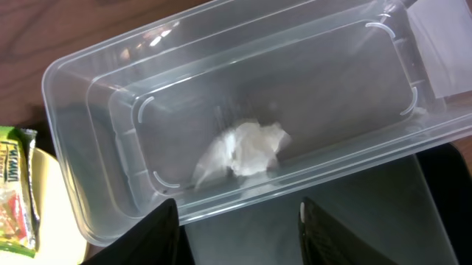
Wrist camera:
How far apart are the fingertips and the round pale-yellow plate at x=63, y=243?
Right now, the round pale-yellow plate is 25.4 cm from the gripper tips.
